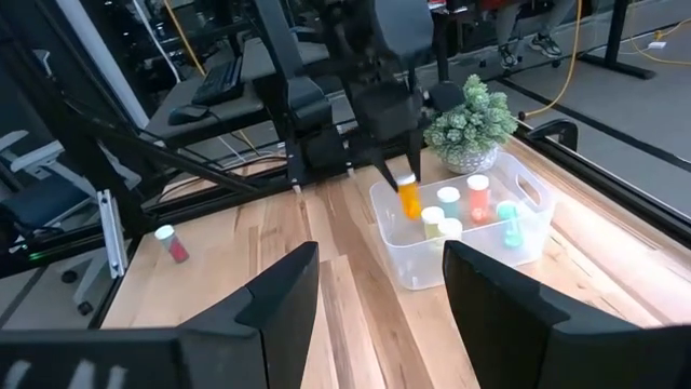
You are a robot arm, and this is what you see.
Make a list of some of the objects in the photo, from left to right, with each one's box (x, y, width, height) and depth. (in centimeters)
office chair: [0, 130, 141, 184], 161.9 cm
red bottle: [154, 225, 35, 39], 52.8 cm
black computer mouse: [167, 105, 42, 20], 93.4 cm
black keyboard: [191, 57, 52, 49], 109.6 cm
clear plastic bin: [370, 152, 185, 138], 38.1 cm
yellow bottle: [421, 206, 24, 34], 41.9 cm
teal bottle: [436, 187, 25, 32], 44.3 cm
green bottle: [496, 201, 28, 48], 38.2 cm

